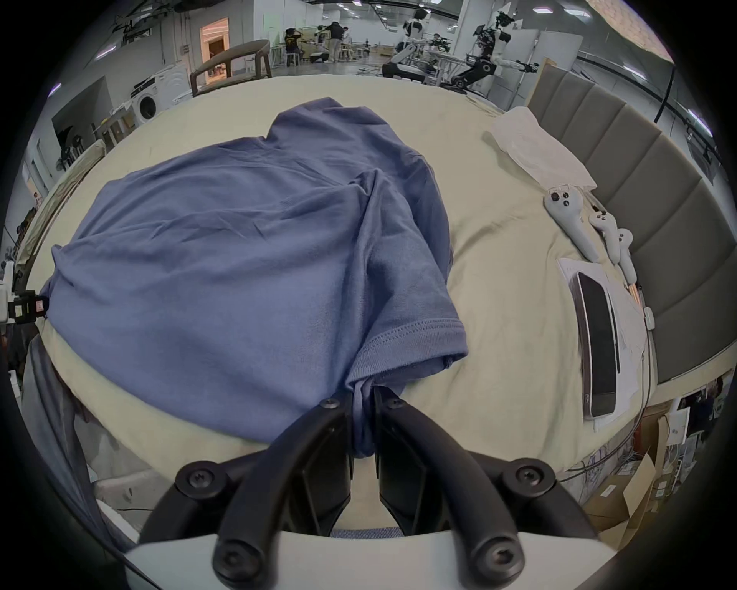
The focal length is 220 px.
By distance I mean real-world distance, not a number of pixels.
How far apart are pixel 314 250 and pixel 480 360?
0.143 metres

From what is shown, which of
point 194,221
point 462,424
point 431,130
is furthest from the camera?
point 431,130

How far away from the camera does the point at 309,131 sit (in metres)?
0.208

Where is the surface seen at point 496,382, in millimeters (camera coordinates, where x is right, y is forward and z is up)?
(95, 137, -65)

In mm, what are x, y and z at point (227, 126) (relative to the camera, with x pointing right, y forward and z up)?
(-266, 270, 317)

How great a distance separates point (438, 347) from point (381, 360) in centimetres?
3.0

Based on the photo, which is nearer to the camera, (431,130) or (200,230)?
(200,230)

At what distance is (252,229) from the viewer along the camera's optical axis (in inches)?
5.96

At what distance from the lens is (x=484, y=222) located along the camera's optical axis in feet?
0.672

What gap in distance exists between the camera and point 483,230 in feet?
0.653

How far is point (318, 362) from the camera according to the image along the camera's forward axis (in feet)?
0.375

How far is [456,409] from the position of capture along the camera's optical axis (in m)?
0.129

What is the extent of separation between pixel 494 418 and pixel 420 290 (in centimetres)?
11.3

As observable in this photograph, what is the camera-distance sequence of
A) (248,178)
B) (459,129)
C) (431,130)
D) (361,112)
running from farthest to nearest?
(459,129), (431,130), (361,112), (248,178)

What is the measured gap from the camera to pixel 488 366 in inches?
5.56

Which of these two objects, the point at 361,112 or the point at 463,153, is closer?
the point at 361,112

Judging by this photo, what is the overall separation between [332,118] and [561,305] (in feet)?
1.135

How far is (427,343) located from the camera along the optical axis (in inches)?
4.04

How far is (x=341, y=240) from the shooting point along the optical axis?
0.494ft

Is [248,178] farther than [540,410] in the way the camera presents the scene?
Yes

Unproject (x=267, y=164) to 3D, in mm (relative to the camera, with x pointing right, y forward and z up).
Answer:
(-107, 187, 138)

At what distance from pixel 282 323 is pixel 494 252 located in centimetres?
19.4

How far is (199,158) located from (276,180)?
0.144 meters
